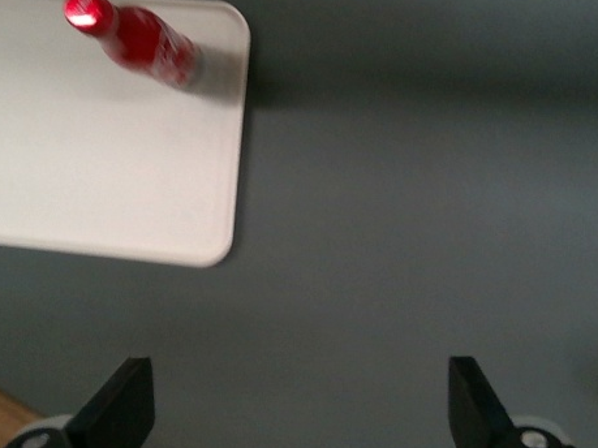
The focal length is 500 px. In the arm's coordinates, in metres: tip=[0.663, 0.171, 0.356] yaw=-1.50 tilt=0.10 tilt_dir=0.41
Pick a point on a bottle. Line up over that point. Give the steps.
Bottle: at (136, 38)
Where the gripper would land: (331, 234)
Error right in the image ≈ -0.141 m
Error up in the image ≈ 0.168 m
Image right, in the arm's axes = (cos(yaw), sin(yaw)) = (cos(-1.50), sin(-1.50)) = (0.071, -0.997)
Image up, in the arm's axes = (-sin(yaw), cos(yaw)) = (0.997, 0.071)
Move = error right × image right + error up × image up = -0.141 × (0.071, -0.997) + 0.168 × (0.997, 0.071) = (0.157, 0.153) m
New position = tip + move = (0.663, 0.171) + (0.157, 0.153) = (0.820, 0.324) m
Length of the move = √(0.157² + 0.153²) = 0.219 m
Lined up already (within 0.02 m)? 0.219 ≥ 0.02, so no
